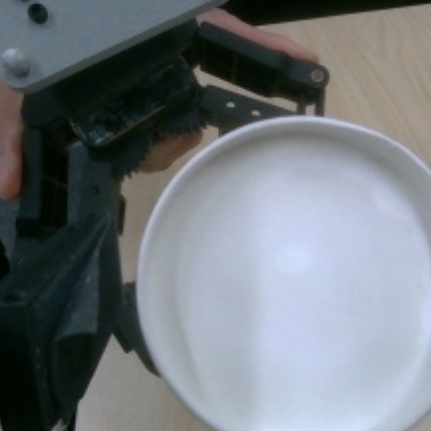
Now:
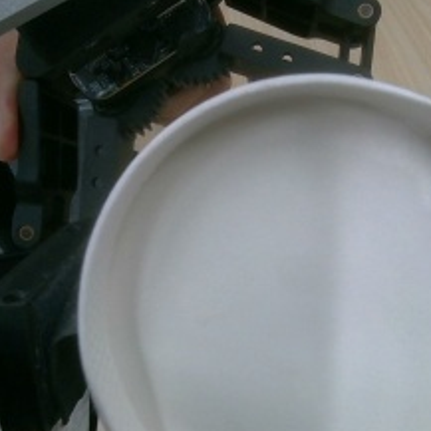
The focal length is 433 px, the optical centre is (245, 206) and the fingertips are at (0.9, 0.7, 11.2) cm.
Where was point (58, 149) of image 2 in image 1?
[54, 191]
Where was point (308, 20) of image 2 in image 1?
[271, 83]
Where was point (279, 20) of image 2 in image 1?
[246, 83]
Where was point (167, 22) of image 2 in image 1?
[157, 83]
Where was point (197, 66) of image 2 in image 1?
[180, 119]
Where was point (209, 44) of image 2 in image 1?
[191, 101]
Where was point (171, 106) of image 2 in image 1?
[155, 152]
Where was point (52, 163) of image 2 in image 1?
[49, 203]
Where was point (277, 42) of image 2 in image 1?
[246, 100]
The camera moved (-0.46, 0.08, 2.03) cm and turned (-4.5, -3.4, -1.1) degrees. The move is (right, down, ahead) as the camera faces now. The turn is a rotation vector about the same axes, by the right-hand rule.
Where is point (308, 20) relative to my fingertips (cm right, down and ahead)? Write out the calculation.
In image 1: (271, 83)
Lens distortion: small
Corrected for the turn = (271, 83) rotated by (4.5, 3.4, 1.1) degrees = (301, 45)
Shift in y = 45 - 20 = 25 px
Pixels from centre = 45 - 206 = -161 px
Depth = (focal length * move down - pixels from centre * move ahead) / shift = (433 * 0.08 - (-161) * 2.03) / 25 = (34.64 - (-326.83)) / 25 = 361.47 / 25 = 14.5 cm
Right of the camera = (x - centre x) * depth / focal length = (308 - 245) * 14.5 / 433 = 2.1 cm
Down from the camera = (y - centre y) * depth / focal length = (20 - 206) * 14.5 / 433 = -6.2 cm
Offset = (right, down, depth) - fingertips = (2.1, -6.2, 14.5) - (0.9, 0.7, 11.2) = (1.2, -6.9, 3.3) cm
Is that point where the fingertips would close? no
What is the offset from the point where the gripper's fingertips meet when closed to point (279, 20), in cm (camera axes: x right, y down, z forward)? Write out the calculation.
In image 1: (246, 83)
Lens distortion: small
Corrected for the turn = (246, 83) rotated by (4.5, 3.4, 1.1) degrees = (275, 45)
Shift in y = 45 - 20 = 25 px
Pixels from centre = 45 - 206 = -161 px
Depth = (focal length * move down - pixels from centre * move ahead) / shift = (433 * 0.08 - (-161) * 2.03) / 25 = (34.64 - (-326.83)) / 25 = 361.47 / 25 = 14.5 cm
Right of the camera = (x - centre x) * depth / focal length = (279 - 245) * 14.5 / 433 = 1.1 cm
Down from the camera = (y - centre y) * depth / focal length = (20 - 206) * 14.5 / 433 = -6.2 cm
Offset = (right, down, depth) - fingertips = (1.1, -6.2, 14.5) - (0.9, 0.7, 11.2) = (0.2, -6.9, 3.3) cm
Is that point where the fingertips would close? no
